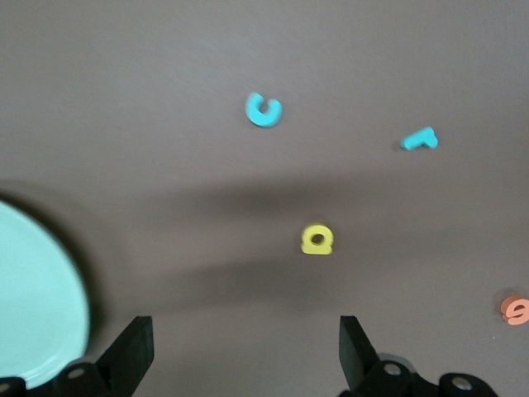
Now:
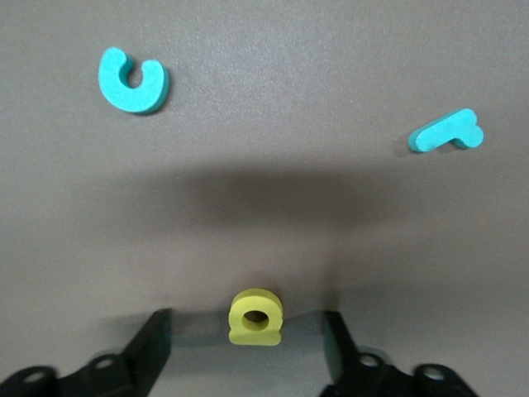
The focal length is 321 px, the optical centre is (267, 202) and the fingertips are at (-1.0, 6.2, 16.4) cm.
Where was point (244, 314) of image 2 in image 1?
[311, 236]
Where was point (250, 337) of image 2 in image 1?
[314, 249]
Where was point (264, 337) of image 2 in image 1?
[323, 249]
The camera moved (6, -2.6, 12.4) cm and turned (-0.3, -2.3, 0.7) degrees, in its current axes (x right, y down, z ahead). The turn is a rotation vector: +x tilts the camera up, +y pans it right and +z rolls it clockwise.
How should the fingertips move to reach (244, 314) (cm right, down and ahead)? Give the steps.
Match in image 1: (311, 236)
Lens distortion: small
Corrected for the turn = (311, 236) rotated by (0.3, 2.3, -0.7) degrees = (325, 234)
Parallax in x = 325 − 244 = 81 px
Pixels from centre = 325 − 267 = 58 px
Depth = (focal length × move right − pixels from centre × move ahead) ÷ parallax = (321 × 6 − 58 × 12.4) ÷ 81 = (1926 − 719.2) ÷ 81 = 1206.8 ÷ 81 = 14.9 cm
Right of the camera = (x − centre x) × depth ÷ focal length = (244 − 267) × 14.9 ÷ 321 = -1.1 cm
Down from the camera = (y − centre y) × depth ÷ focal length = (314 − 202) × 14.9 ÷ 321 = 5.2 cm
From the fingertips = (right, down, depth) − fingertips = (-1.1, 5.2, 14.9) − (-1.0, 6.2, 16.4) = (-0.1, -1.0, -1.5) cm
Between the fingers? maybe
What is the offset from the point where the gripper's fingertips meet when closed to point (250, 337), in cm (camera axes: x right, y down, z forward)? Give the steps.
Match in image 1: (314, 249)
Lens distortion: small
Corrected for the turn = (314, 249) rotated by (0.3, 2.3, -0.7) degrees = (328, 247)
Parallax in y = 247 − 337 = -90 px
Pixels from centre = 247 − 202 = 45 px
Depth = (focal length × move down − pixels from centre × move ahead) ÷ parallax = (321 × (-2.6) − 45 × 12.4) ÷ (-90) = (-834.6 − 558) ÷ (-90) = -1392.6 ÷ (-90) = 15.5 cm
Right of the camera = (x − centre x) × depth ÷ focal length = (250 − 267) × 15.5 ÷ 321 = -0.8 cm
Down from the camera = (y − centre y) × depth ÷ focal length = (337 − 202) × 15.5 ÷ 321 = 6.5 cm
From the fingertips = (right, down, depth) − fingertips = (-0.8, 6.5, 15.5) − (-1.0, 6.2, 16.4) = (0.2, 0.3, -0.9) cm
Between the fingers? yes
